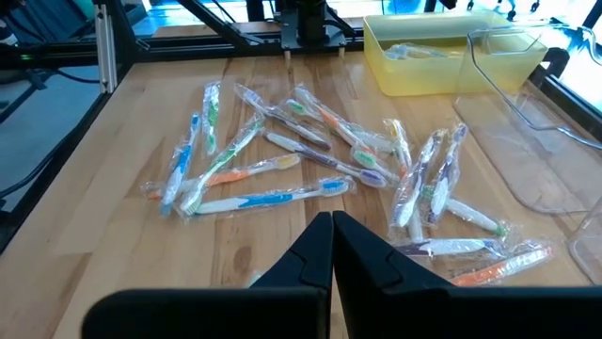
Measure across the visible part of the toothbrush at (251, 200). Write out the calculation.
True span ≈ 17.8 cm
Edges: (195, 210), (352, 183)
Apparent span = √((352 - 195)² + (210 - 183)²) = 159 px
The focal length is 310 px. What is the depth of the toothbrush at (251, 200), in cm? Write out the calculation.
Depth = focal length × true span / apparent span = 310 × 17.8 / 159 = 34.7 cm
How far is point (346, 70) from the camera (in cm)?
55.9
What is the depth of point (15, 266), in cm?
29.3
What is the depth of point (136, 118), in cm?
46.4
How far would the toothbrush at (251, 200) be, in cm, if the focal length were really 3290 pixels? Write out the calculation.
Depth = focal length × true span / apparent span = 3290 × 17.8 / 159 = 368.3 cm
